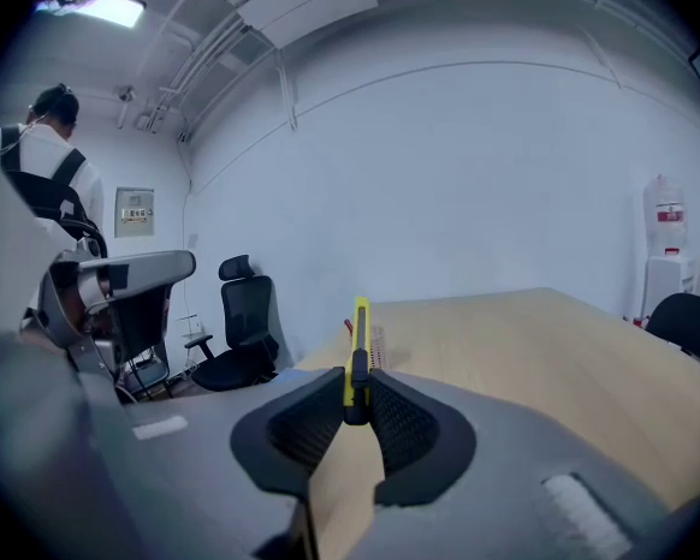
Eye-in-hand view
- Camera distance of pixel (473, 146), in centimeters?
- I'd estimate 63.5 cm.
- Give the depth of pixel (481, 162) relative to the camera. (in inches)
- 25.1 in, roughly.
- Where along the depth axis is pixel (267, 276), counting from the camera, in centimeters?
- Around 127.1 cm.
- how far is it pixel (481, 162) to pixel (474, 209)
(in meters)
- Somewhere around 0.235 m.
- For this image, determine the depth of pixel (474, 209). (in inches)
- It's about 27.5 in away.
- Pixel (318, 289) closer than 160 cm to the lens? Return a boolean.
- true
